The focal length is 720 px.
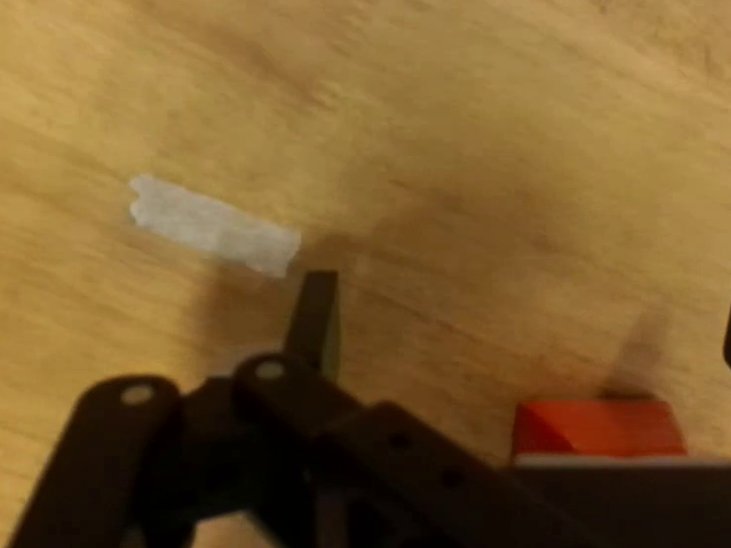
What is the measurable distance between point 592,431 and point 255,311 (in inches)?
3.40

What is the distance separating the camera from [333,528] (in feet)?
0.324

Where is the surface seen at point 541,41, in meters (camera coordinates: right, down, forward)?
(0.042, -0.055, 0.167)

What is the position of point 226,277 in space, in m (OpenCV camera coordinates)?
(-0.033, 0.001, 0.177)

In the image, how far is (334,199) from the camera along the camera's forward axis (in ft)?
0.570

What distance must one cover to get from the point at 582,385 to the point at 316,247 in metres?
0.078

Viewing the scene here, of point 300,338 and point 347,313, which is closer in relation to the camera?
point 300,338

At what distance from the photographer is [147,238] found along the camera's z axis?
17.4 cm

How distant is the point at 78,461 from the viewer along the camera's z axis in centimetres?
9.5

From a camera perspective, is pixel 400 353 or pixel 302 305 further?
pixel 400 353

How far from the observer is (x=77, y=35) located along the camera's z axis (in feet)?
0.535

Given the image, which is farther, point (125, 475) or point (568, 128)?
point (568, 128)

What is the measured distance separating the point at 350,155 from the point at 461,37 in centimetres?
3.8

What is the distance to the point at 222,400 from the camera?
11.5 centimetres

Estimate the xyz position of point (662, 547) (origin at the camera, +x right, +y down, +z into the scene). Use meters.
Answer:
(0.034, 0.031, 0.082)

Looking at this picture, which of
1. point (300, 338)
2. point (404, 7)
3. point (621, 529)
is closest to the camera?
point (621, 529)

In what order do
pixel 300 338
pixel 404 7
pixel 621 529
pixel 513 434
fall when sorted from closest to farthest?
pixel 621 529, pixel 300 338, pixel 404 7, pixel 513 434

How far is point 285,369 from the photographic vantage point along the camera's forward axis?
4.55 inches

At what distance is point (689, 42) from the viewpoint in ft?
0.551

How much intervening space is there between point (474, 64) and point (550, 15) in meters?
0.021

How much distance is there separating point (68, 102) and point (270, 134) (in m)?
0.045

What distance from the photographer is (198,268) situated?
17.7 cm

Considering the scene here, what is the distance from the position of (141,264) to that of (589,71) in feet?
0.381
